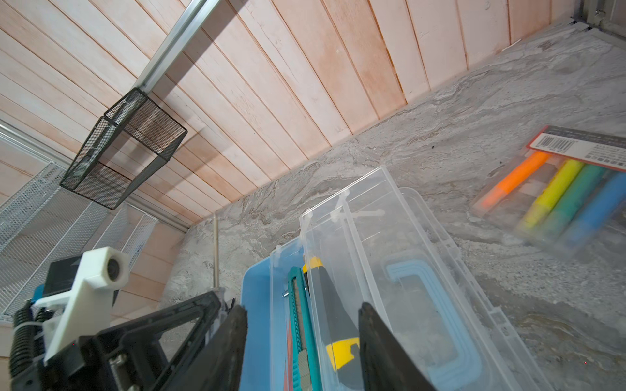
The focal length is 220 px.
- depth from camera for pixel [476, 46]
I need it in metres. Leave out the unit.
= 0.417
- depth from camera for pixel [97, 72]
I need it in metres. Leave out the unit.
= 0.512
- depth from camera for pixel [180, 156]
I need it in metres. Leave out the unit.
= 0.681
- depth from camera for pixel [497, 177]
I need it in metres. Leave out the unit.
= 0.293
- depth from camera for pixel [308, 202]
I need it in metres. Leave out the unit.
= 0.510
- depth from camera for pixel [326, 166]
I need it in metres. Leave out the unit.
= 0.538
